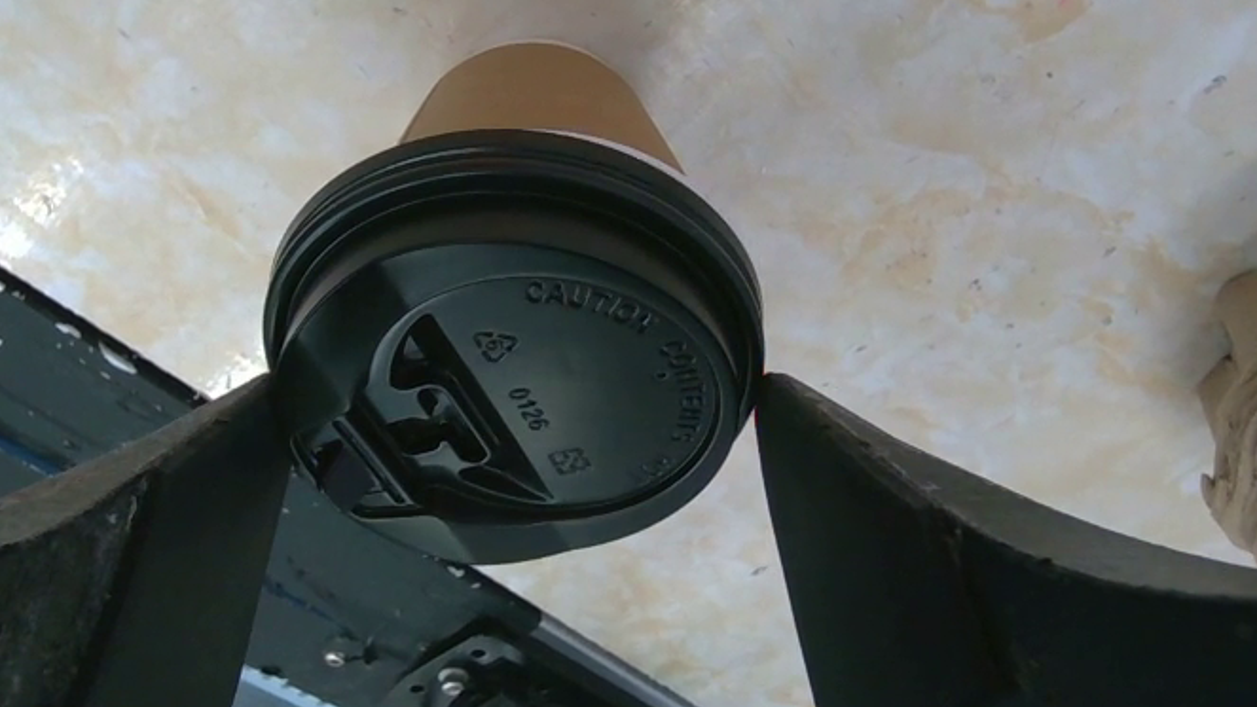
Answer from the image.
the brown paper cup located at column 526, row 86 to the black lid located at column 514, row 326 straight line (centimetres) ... 6.9
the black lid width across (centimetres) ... 8.0
